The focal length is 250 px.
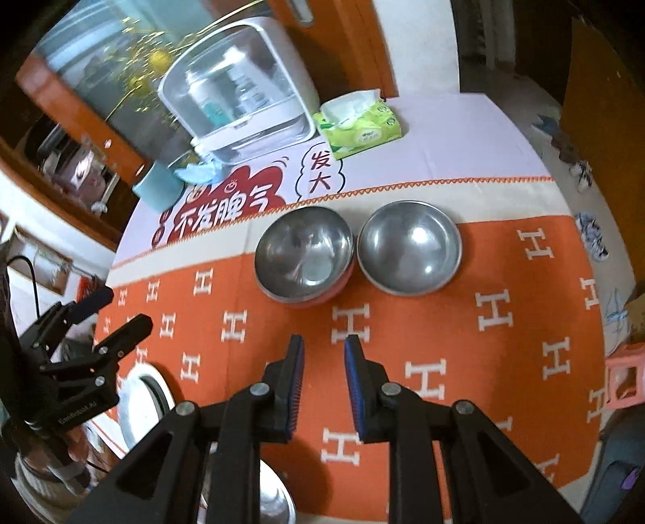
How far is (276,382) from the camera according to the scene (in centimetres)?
8.6

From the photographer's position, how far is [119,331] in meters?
0.124

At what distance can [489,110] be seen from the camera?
33.8 centimetres

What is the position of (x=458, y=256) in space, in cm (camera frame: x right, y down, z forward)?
(13.2, -2.1, 21.6)

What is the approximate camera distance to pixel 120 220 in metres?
1.139

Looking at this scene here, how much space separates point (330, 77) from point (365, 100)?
16.6cm

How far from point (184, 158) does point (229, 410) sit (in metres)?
0.728

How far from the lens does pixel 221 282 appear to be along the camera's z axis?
15.05 inches

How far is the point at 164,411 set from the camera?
0.990 feet

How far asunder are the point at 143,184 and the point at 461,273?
26.83 inches

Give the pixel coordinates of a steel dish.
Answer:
[270, 495]

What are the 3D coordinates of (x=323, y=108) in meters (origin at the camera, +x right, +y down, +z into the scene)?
(0.000, -0.281, 0.340)

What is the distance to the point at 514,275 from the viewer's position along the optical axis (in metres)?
0.235

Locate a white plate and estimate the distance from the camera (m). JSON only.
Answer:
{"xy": [141, 398], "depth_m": 0.334}

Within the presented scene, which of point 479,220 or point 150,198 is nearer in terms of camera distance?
point 479,220

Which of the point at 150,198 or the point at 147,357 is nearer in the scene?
the point at 147,357

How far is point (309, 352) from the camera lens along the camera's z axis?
0.955 feet

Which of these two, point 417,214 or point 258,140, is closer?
point 417,214

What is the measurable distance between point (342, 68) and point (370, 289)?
0.475m
